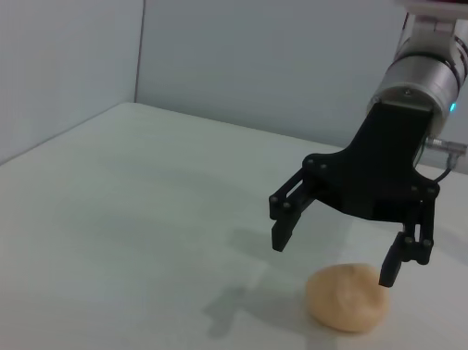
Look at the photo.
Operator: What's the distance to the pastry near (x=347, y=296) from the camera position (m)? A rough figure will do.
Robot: 0.45 meters
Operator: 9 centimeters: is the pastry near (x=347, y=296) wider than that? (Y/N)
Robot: N
